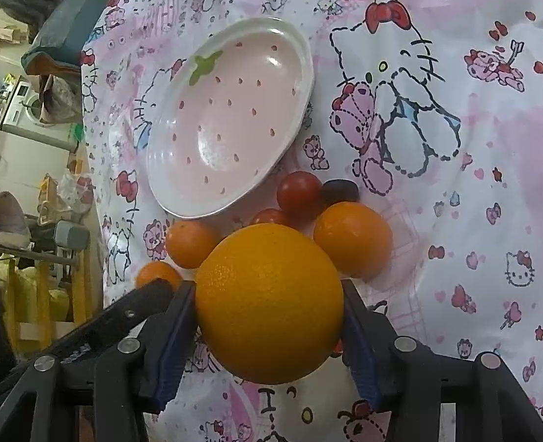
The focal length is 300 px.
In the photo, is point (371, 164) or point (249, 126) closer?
point (371, 164)

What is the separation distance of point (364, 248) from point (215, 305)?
3.17 inches

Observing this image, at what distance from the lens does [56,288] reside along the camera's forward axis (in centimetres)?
163.6

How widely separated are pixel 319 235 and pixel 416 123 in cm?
8.5

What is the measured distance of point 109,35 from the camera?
1.396 ft

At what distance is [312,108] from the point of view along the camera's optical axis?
21.0 cm

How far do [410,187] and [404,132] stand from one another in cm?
3.2

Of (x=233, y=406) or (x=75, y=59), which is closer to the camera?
(x=233, y=406)

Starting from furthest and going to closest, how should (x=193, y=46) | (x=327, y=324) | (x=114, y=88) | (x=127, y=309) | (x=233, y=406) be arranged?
(x=114, y=88)
(x=193, y=46)
(x=233, y=406)
(x=127, y=309)
(x=327, y=324)

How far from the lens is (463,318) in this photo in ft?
0.376

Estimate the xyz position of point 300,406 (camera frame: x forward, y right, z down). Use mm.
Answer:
(151, 17, 107)

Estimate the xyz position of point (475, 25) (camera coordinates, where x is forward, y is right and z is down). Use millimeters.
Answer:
(138, 139, -130)

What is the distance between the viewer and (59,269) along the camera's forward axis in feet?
5.943

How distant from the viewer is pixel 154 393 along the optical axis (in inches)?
2.42

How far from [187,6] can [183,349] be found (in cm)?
47.1

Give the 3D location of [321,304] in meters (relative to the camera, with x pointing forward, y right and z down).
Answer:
(0.096, 0.016, 0.027)

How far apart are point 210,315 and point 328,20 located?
23.2cm

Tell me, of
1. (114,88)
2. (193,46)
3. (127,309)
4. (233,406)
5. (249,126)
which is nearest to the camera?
(127,309)

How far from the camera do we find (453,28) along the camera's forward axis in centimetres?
14.8

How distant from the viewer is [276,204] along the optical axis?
21.7 cm

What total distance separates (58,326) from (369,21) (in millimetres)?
1769

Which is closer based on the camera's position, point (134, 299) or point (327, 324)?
point (327, 324)

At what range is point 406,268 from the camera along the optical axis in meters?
0.146
